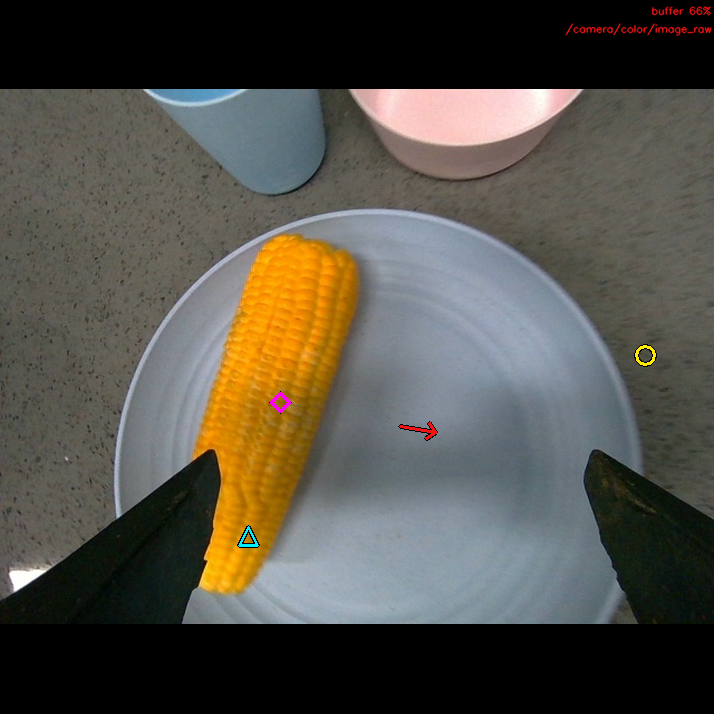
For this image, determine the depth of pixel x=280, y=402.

17.3 cm, roughly.

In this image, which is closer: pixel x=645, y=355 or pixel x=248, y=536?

The closer one is pixel x=248, y=536.

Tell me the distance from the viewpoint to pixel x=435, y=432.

That's 19.9 cm.

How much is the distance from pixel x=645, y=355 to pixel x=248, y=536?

Just about 18.6 cm.

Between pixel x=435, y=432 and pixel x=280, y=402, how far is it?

Approximately 7.2 cm.

